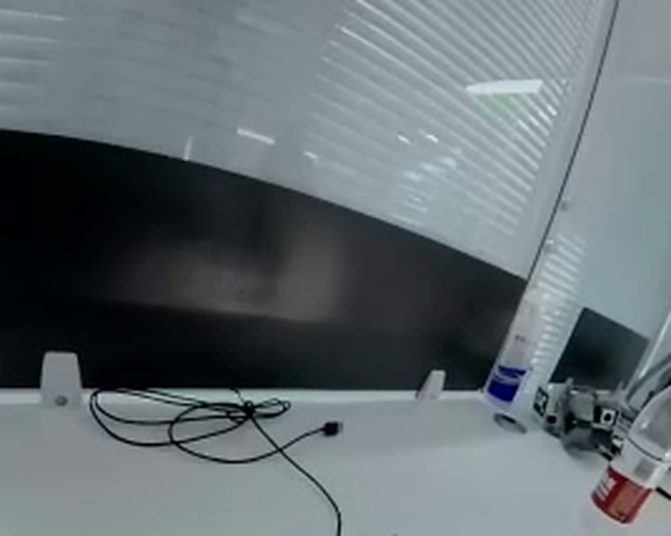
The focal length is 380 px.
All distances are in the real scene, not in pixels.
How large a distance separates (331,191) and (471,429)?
0.413 m

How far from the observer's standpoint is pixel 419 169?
541mm

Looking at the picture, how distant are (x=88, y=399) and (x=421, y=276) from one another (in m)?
0.442

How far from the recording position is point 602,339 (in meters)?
0.967

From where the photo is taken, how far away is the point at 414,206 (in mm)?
549

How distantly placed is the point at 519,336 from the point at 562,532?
1.368ft

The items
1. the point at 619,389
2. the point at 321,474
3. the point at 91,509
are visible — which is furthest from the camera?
the point at 619,389

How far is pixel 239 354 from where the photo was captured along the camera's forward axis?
0.425 metres

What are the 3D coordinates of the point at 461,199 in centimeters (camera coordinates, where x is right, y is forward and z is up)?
(19.3, 59.1, 11.3)

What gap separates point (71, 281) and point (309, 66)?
1.094 ft

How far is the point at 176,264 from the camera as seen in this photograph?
370 millimetres

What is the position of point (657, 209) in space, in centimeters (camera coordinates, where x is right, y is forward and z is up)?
(98.6, 100.8, 25.4)

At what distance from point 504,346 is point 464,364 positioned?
0.372 feet

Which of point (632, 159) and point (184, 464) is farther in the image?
point (632, 159)

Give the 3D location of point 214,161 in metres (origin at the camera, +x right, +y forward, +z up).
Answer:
(-0.126, 0.410, 0.116)

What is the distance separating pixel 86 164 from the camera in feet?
1.023

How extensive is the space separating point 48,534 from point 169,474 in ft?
0.364

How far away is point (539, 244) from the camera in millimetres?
721

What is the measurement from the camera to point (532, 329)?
0.682 metres

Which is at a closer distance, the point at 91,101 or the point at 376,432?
the point at 91,101

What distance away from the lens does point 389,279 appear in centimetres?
50.8

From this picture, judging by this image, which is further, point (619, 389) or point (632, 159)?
point (619, 389)

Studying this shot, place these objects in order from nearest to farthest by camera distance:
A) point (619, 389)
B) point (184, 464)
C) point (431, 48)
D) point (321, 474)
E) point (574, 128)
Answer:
point (184, 464)
point (321, 474)
point (431, 48)
point (574, 128)
point (619, 389)
